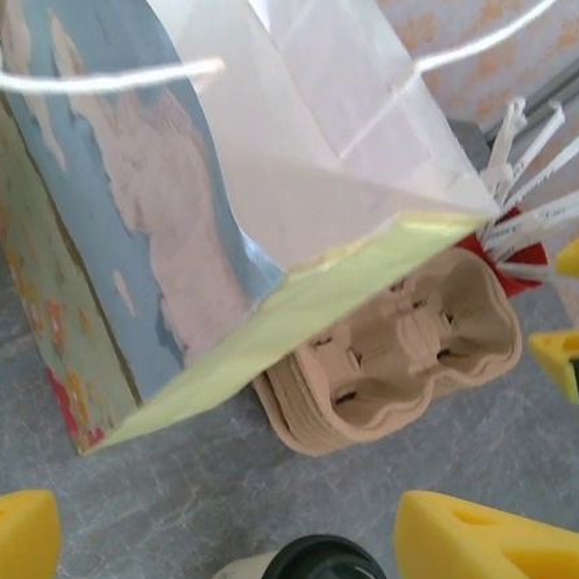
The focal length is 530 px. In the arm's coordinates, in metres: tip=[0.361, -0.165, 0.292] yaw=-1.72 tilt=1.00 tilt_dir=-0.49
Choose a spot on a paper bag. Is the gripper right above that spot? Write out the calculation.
Paper bag: pixel (189, 232)
Spot straight below the gripper: (24, 562)
Error right in the image ≈ 0.008 m
Error up in the image ≈ 0.089 m
Image right, in the arm's axes = (cos(yaw), sin(yaw)) = (cos(-1.72), sin(-1.72)) = (-0.149, -0.989)
Image up, in the arm's axes = (-sin(yaw), cos(yaw)) = (0.989, -0.149)
Move = error right * image right + error up * image up = 0.008 * (-0.149, -0.989) + 0.089 * (0.989, -0.149) = (0.087, -0.021) m
Target = tip + move = (0.361, -0.165) + (0.087, -0.021) = (0.448, -0.186) m
Length of the move = sqrt(0.087^2 + (-0.021)^2) = 0.089 m
Lined up (within 0.02 m)? 0.089 >= 0.02, so no
